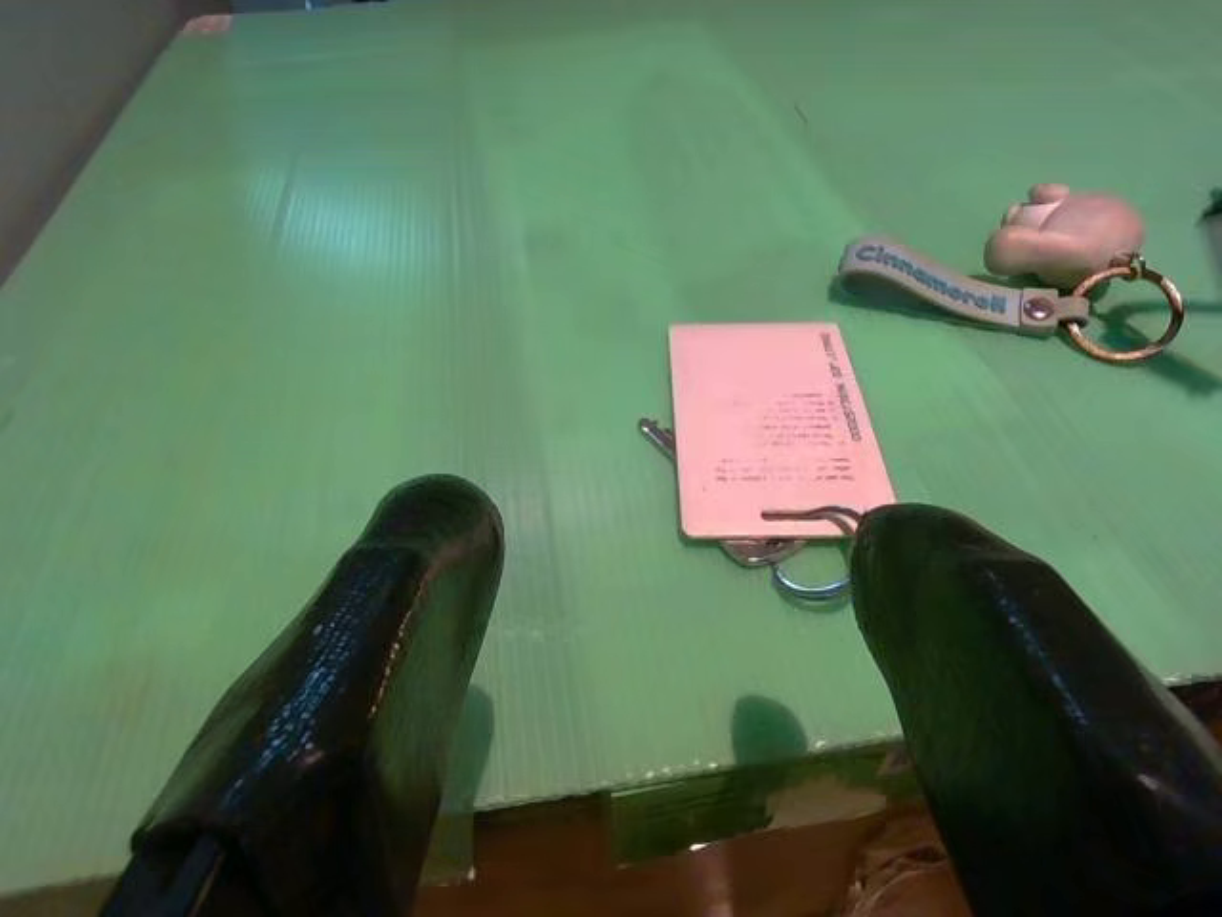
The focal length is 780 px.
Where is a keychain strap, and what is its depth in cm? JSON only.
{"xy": [932, 285], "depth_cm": 23.0}
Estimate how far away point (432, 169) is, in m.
0.301
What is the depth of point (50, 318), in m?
0.237
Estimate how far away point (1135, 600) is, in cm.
17.2
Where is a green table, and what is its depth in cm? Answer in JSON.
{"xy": [344, 249], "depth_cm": 26.2}
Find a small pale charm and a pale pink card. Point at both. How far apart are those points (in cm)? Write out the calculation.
Small pale charm: pixel (1062, 230), depth ≈ 23.0 cm
Pale pink card: pixel (776, 426), depth ≈ 19.7 cm
Gap in the image plane ≈ 11.0 cm
Depth gap = 23.0 − 19.7 = 3.3 cm
Total distance = √(gap in the image plane² + depth gap²) = √(11.0² + 3.3²) = 11.5 cm
